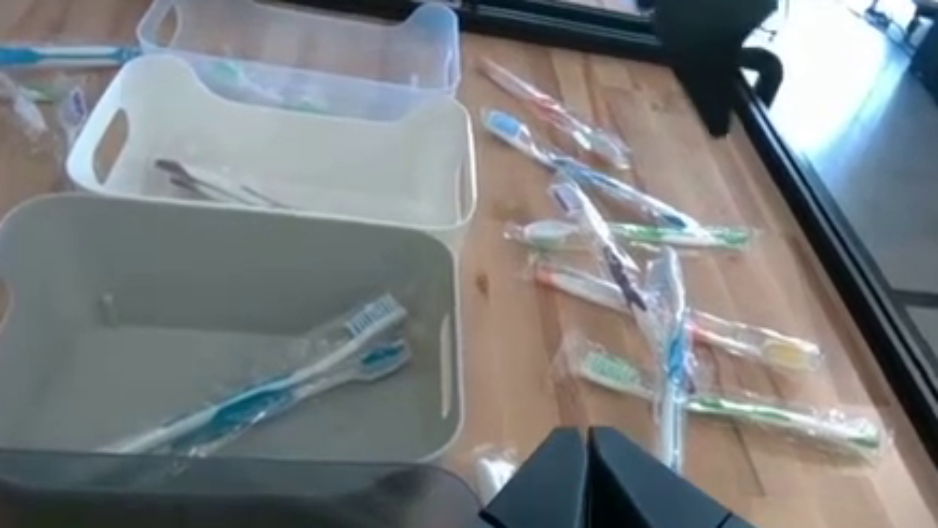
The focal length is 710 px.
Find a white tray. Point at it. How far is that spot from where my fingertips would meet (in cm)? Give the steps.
Where the fingertips would meet: at (602, 461), depth: about 10.9 cm
White tray: at (227, 26), depth: about 52.0 cm
Ahead = object depth - fingertip depth = 52.0 - 10.9 = 41.1 cm
Right of the fingertips: about -23.9 cm
Down from the fingertips: about -25.3 cm
Straight-line distance = sqrt(ahead^2 + right^2 + down^2) = sqrt(41.1^2 + (-23.9)^2 + (-25.3)^2) = 53.9 cm
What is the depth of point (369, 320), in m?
0.359
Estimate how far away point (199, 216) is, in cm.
32.8
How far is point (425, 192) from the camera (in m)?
0.482
